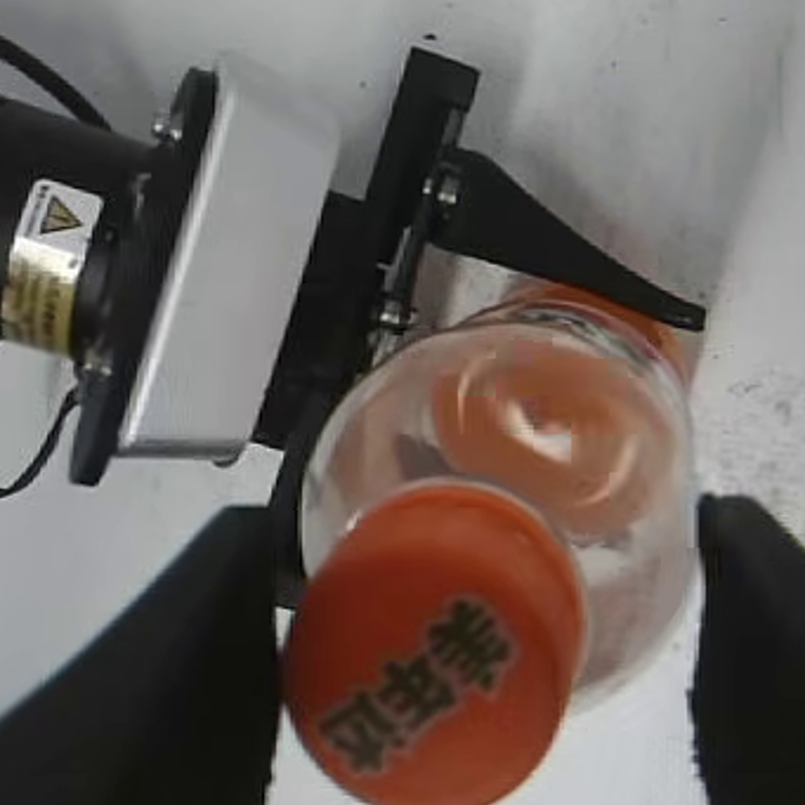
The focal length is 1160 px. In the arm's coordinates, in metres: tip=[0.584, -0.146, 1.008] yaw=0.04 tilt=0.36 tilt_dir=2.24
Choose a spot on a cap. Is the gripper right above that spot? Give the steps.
Cap: pixel (435, 650)
Going straight down, the gripper lands at: (490, 595)
Offset right in the image ~ -0.005 m
Offset up in the image ~ -0.005 m
Image right, in the arm's axes = (cos(yaw), sin(yaw)) = (cos(0.04), sin(0.04)) = (0.999, 0.040)
Image up, in the arm's axes = (-sin(yaw), cos(yaw)) = (-0.040, 0.999)
Move = offset right * image right + offset up * image up = -0.005 * (0.999, 0.040) + (-0.005) * (-0.040, 0.999) = (-0.005, -0.005) m
New position = tip + move = (0.584, -0.146) + (-0.005, -0.005) = (0.579, -0.151) m
Distance to move = sqrt((-0.005)**2 + (-0.005)**2) = 0.007 m
Lined up (within 0.02 m)? 0.007 < 0.02, so yes
